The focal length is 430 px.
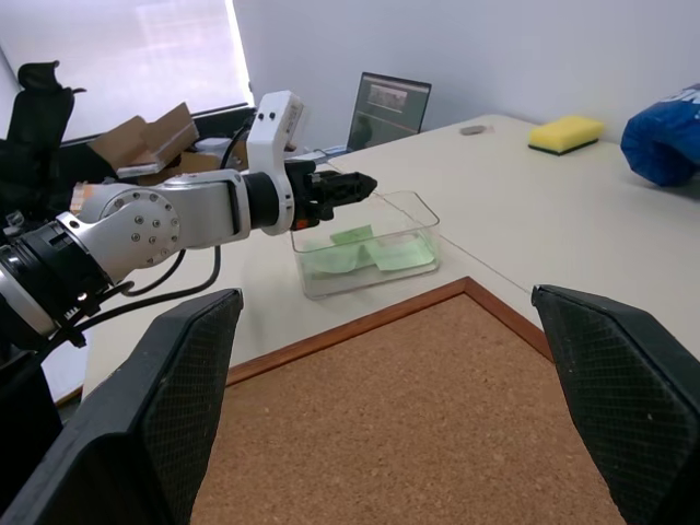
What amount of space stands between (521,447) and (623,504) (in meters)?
0.209

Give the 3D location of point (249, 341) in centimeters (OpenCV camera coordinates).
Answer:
(-8.7, 7.1, 38.8)

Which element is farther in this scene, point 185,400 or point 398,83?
point 398,83

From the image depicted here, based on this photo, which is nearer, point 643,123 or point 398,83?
point 643,123

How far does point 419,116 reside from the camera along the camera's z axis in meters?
0.983

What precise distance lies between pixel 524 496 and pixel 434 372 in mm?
102

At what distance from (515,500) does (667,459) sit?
20.3 centimetres

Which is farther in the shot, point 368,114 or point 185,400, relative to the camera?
point 368,114

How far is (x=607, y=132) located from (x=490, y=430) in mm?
650

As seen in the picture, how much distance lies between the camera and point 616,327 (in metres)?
0.072

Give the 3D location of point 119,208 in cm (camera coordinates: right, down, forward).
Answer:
(-15.8, -3.9, 29.6)

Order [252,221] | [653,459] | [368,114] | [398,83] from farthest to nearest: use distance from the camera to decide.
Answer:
[368,114], [398,83], [252,221], [653,459]

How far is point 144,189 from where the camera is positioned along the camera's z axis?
30.9 cm

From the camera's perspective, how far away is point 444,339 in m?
0.344

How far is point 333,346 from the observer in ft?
1.162

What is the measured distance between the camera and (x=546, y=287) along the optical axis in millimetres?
97

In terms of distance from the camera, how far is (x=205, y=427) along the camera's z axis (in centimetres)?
7.6

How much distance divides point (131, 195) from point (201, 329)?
10.40 inches

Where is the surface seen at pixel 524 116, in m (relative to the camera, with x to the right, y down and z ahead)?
(0.360, -0.296, 0.848)

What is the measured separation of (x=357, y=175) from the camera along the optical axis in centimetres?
42.4

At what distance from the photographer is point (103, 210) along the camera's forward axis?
29.0 cm

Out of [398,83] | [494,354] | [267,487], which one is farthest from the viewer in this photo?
[398,83]

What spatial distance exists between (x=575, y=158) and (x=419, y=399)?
540mm
